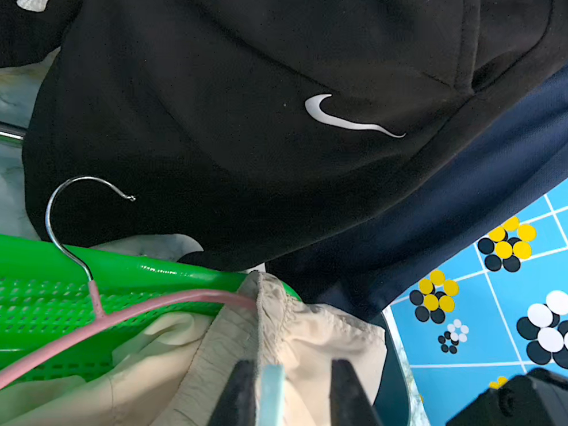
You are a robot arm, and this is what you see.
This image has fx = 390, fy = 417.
Input: How far into the scene is the spot at x=169, y=84, counting from the camera? Answer in inches.
Output: 9.8 in
Input: From where this photo was taken, how far away is the spot at x=310, y=337? Answer in inches.
Output: 14.0 in
Input: What is the direct line distance between the spot at x=310, y=337 and the spot at x=436, y=197? Answer in inches.
Output: 6.6 in
